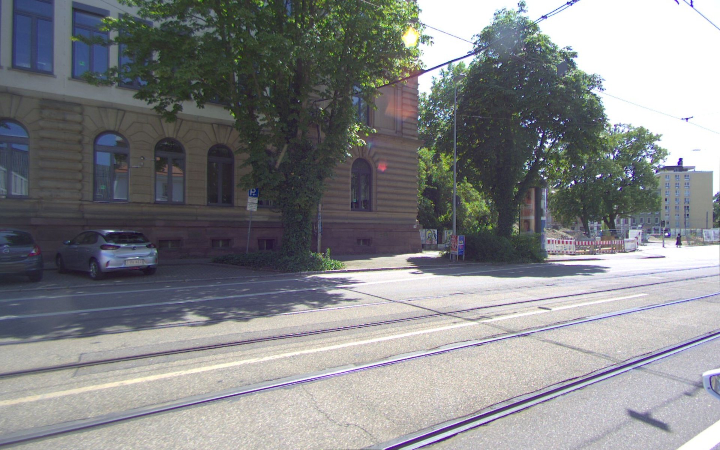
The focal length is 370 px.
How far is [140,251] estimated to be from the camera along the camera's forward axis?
451 inches

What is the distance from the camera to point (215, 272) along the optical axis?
1313cm

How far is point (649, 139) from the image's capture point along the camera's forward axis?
66335 millimetres

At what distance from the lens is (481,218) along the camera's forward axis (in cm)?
3365

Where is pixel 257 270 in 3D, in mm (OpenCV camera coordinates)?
(-3851, 1518, 13499)

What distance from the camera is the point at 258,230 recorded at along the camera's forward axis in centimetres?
1891

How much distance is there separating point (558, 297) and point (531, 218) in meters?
14.3

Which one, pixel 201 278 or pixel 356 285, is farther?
pixel 201 278

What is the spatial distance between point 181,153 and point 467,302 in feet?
50.2

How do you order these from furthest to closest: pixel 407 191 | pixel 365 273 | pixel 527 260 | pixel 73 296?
1. pixel 407 191
2. pixel 527 260
3. pixel 365 273
4. pixel 73 296

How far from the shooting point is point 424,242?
1096 inches

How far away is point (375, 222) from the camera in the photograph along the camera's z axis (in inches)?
875

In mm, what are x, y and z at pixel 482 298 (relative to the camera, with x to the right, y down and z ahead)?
(2733, 1557, 8412)

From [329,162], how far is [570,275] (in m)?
9.98

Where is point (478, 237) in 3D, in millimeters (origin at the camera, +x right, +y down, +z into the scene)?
(6039, 513, 19321)

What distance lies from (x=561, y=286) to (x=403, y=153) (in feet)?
48.4

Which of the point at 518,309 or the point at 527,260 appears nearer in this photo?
the point at 518,309

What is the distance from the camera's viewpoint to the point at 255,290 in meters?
9.49

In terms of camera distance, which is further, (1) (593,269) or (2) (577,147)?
(2) (577,147)

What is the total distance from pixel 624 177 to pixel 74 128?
73.4m

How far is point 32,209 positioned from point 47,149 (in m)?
2.33

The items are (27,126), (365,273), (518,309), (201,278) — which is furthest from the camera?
(27,126)

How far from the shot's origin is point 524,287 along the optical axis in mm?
9965
